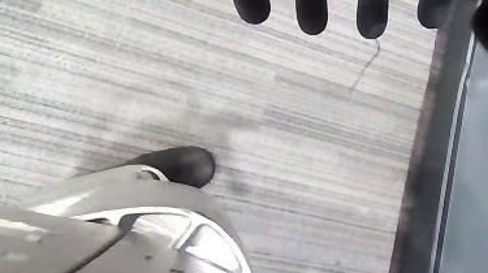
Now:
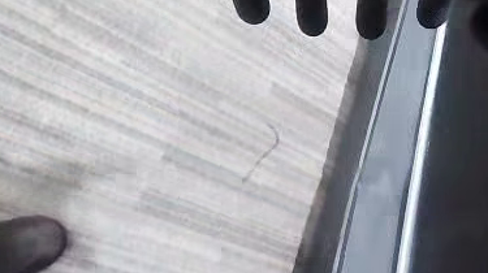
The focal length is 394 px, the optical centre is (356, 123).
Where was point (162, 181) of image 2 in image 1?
[277, 97]
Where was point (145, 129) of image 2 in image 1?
[255, 52]
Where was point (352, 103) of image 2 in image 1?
out of view
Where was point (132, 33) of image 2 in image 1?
out of view
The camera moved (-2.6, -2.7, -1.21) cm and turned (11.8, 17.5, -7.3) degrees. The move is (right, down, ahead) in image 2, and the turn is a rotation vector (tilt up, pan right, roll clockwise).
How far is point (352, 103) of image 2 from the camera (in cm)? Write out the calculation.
Match in image 1: out of view, so can't triangulate
Estimated depth ≈ 72.8 cm
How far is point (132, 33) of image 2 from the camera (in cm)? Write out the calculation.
Match in image 1: out of view, so can't triangulate
Estimated depth ≈ 55.0 cm
